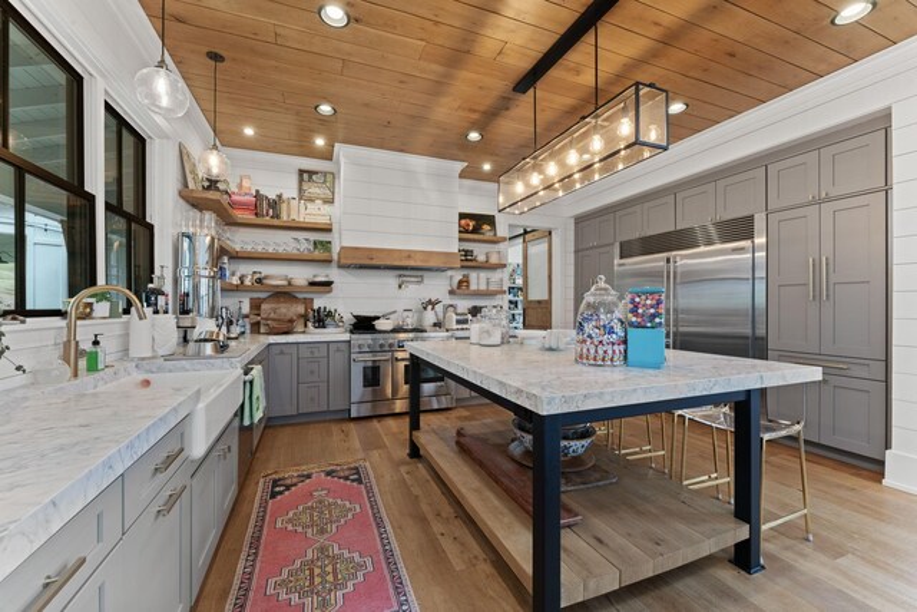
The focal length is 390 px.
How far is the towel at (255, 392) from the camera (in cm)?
251.4
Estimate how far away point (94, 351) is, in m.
1.767
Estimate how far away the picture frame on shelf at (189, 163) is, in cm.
327.0
